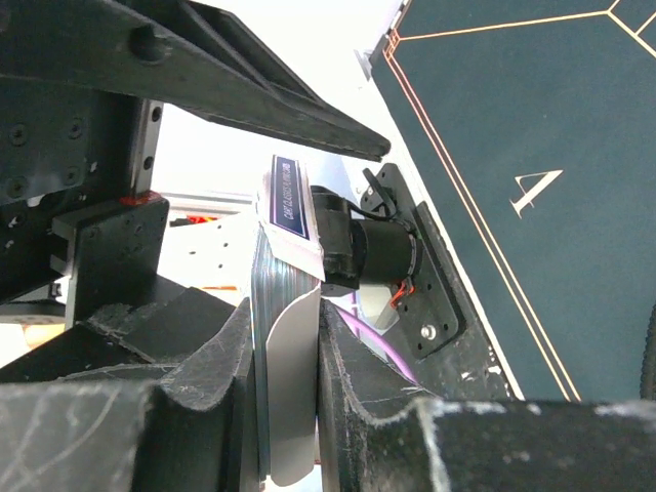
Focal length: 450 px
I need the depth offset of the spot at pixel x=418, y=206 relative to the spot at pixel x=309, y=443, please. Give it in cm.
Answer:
33.8
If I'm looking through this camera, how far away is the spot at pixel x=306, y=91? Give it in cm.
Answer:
14.9
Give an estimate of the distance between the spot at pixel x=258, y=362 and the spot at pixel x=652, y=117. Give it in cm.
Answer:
27.5
